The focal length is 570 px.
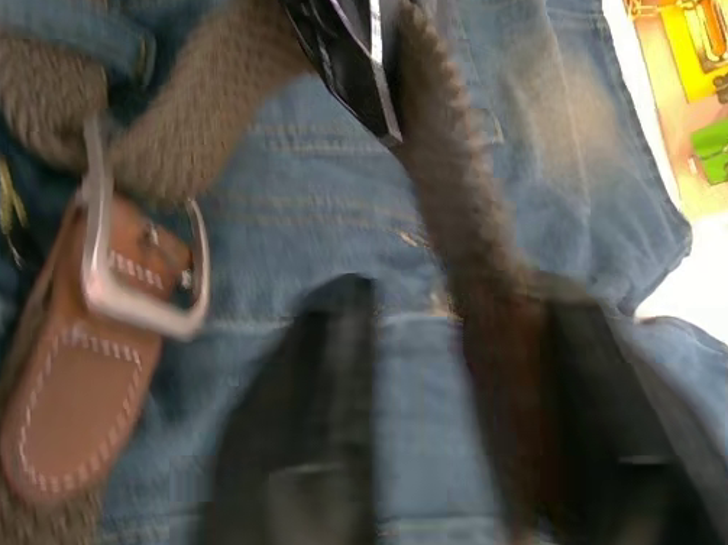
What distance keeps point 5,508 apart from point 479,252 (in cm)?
10.0

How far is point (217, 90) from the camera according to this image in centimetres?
12.4

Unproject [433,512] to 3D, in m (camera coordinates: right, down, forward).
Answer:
(0.026, 0.089, 0.216)

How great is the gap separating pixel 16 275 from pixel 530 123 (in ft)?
0.913

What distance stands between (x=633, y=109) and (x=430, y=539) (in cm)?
38.8

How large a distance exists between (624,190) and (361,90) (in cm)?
34.5

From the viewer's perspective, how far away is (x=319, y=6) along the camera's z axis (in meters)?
0.102

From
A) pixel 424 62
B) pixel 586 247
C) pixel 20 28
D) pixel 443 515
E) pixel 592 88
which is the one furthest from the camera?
pixel 592 88

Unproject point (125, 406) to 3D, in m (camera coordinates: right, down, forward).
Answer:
(-0.050, 0.028, 0.126)

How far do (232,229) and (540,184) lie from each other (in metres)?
0.198

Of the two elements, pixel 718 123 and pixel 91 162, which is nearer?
pixel 91 162

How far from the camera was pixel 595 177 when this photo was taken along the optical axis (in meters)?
0.369

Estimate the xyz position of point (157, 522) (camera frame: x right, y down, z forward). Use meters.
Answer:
(-0.052, 0.063, 0.149)

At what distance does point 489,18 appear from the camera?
32.9 cm

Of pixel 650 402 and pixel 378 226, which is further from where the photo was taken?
pixel 378 226

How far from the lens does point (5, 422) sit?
0.372 feet

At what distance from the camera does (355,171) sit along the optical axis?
223 millimetres

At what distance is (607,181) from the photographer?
379mm

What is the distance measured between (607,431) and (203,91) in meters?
0.104

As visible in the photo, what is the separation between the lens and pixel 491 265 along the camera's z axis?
0.271 feet

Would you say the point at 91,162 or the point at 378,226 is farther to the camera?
the point at 378,226

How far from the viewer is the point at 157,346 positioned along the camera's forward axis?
0.133 metres

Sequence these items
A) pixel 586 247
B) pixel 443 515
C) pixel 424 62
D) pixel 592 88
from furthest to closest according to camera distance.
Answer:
pixel 592 88
pixel 586 247
pixel 443 515
pixel 424 62
